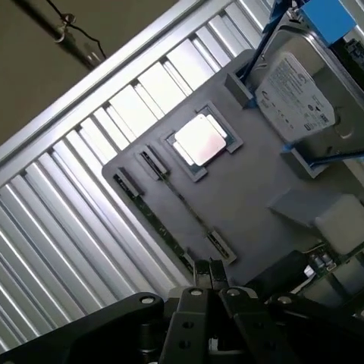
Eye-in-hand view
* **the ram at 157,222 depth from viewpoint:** 12.1 inches
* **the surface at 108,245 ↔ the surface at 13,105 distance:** 42.2 inches
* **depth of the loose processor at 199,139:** 11.8 inches
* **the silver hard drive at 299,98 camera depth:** 8.6 inches
